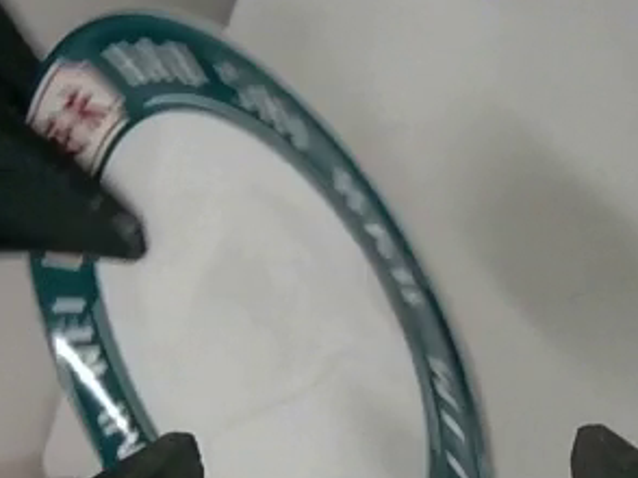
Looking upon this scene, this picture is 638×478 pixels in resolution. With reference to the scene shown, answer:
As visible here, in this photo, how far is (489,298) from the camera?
1.250 feet

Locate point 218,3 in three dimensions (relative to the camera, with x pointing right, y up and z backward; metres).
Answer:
(-0.075, 0.177, -0.688)

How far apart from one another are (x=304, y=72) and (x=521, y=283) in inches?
8.54

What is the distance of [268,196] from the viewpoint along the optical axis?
202 millimetres

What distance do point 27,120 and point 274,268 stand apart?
3.28 inches

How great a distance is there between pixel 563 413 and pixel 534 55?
151 mm

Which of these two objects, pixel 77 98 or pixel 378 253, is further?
pixel 77 98

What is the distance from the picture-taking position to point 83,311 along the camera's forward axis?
277 mm

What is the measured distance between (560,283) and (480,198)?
61 mm

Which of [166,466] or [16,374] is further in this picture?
[16,374]

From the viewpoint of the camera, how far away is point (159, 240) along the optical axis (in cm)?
24.4

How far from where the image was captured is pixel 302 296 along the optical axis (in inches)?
8.25

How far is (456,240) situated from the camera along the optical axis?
0.402m

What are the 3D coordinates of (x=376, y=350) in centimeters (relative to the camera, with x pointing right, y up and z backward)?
(1.3, -2.5, -19.0)

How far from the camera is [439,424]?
0.172 meters

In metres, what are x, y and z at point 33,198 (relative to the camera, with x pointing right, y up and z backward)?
(-0.078, 0.010, -0.248)

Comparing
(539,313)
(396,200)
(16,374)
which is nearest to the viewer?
(539,313)

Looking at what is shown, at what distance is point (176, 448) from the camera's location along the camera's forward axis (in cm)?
13.6

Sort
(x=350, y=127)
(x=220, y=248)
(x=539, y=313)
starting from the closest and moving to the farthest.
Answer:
1. (x=220, y=248)
2. (x=539, y=313)
3. (x=350, y=127)

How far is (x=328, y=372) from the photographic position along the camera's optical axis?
0.210 m

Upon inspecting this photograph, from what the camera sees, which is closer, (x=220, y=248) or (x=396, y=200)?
(x=220, y=248)

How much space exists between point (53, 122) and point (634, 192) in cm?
20.7

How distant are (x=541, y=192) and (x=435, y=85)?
0.089 metres
